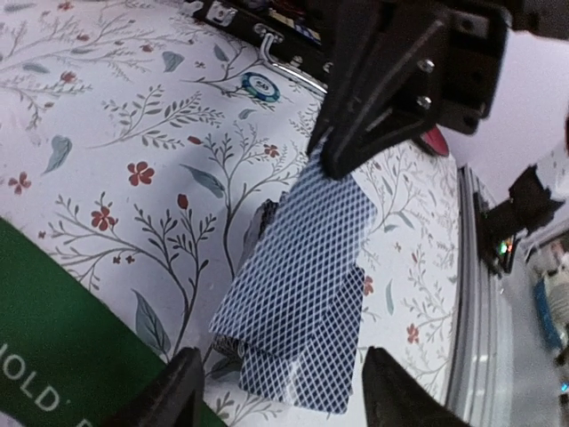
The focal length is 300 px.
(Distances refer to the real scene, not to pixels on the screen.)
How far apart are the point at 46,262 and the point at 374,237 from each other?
9.11 inches

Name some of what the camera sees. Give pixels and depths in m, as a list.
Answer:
- top card [306,267]: 0.115 m

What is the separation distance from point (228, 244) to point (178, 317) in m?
0.05

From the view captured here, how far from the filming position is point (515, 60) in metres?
0.43

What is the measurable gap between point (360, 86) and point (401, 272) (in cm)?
18.9

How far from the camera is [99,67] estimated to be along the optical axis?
17.3cm

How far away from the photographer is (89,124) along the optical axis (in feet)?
0.49

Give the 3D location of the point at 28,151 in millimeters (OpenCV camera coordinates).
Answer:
(-135, -31, 120)

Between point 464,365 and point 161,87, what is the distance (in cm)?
36.5

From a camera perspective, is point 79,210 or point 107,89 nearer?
point 79,210

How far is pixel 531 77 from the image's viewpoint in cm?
43.5

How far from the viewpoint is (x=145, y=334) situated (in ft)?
0.38

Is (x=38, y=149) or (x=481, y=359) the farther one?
(x=481, y=359)

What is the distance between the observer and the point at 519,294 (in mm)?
432

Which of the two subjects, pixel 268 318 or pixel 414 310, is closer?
pixel 268 318

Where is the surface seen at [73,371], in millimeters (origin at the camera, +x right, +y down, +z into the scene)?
(-83, 65, 89)

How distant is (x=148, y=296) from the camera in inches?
5.00

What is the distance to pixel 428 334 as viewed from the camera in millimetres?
226
